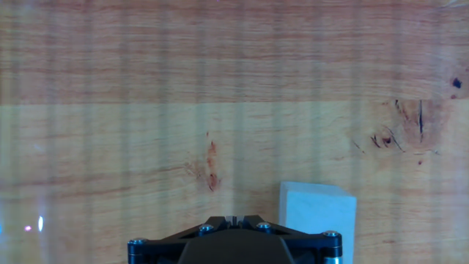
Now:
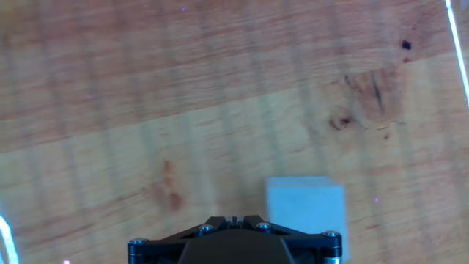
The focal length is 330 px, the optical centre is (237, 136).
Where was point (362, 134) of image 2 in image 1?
[399, 156]
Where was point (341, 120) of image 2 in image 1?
[383, 139]
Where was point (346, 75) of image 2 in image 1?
[397, 99]
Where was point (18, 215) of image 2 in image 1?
[63, 165]
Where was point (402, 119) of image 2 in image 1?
[438, 150]
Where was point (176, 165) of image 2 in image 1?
[223, 149]
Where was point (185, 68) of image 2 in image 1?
[250, 61]
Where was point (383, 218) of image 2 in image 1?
[401, 235]
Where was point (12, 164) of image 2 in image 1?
[67, 116]
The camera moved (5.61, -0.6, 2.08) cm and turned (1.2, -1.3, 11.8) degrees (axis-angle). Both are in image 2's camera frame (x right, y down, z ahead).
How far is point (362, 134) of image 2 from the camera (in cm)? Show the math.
In image 1: (399, 156)
Lens distortion: small
Corrected for the turn = (399, 156) rotated by (-1.2, 1.3, -11.8) degrees = (410, 128)
Shift in x = 410 − 362 = 48 px
Pixels from centre = 410 − 237 = 173 px
Depth = (focal length × move right − pixels from centre × move ahead) / shift = (330 × 5.61 − 173 × 2.08) / 48 = (1851.3 − 359.84) / 48 = 1491.46 / 48 = 31.1 cm
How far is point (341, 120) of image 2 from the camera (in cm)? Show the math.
In image 1: (383, 139)
Lens distortion: small
Corrected for the turn = (383, 139) rotated by (-1.2, 1.3, -11.8) degrees = (390, 115)
Shift in x = 390 − 341 = 49 px
Pixels from centre = 390 − 237 = 153 px
Depth = (focal length × move right − pixels from centre × move ahead) / shift = (330 × 5.61 − 153 × 2.08) / 49 = (1851.3 − 318.24) / 49 = 1533.06 / 49 = 31.3 cm
